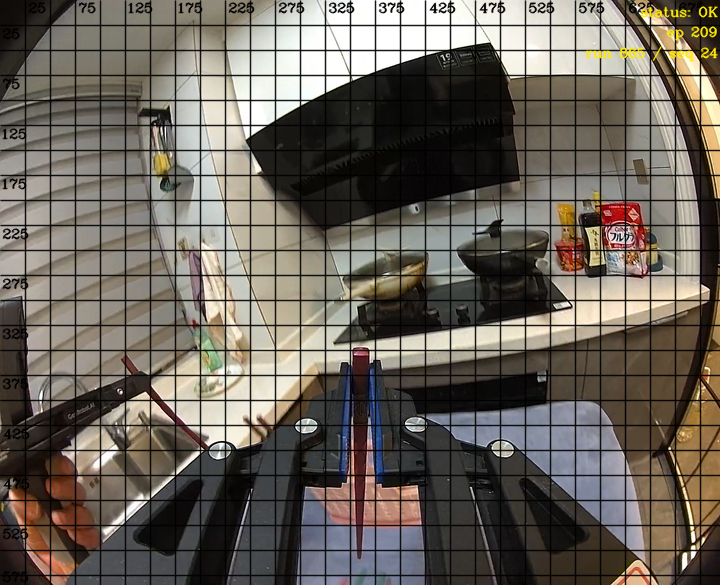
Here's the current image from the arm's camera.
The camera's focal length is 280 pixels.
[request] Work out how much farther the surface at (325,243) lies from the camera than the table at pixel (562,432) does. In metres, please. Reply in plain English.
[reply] The gap is 0.955 m.
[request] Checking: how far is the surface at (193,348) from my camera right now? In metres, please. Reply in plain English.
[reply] I'd estimate 1.052 m.
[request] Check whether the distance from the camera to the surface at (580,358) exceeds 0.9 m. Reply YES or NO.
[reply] NO
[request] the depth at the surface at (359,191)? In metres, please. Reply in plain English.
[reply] That's 1.057 m.
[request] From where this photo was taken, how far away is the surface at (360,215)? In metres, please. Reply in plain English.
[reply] Roughly 1.156 m from the viewpoint.
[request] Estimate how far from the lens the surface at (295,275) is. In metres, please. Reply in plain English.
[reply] About 1.064 m from the camera.
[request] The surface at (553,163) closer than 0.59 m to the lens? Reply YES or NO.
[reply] NO
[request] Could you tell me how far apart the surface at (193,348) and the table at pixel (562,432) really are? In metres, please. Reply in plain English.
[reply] I'd say 1.297 m.
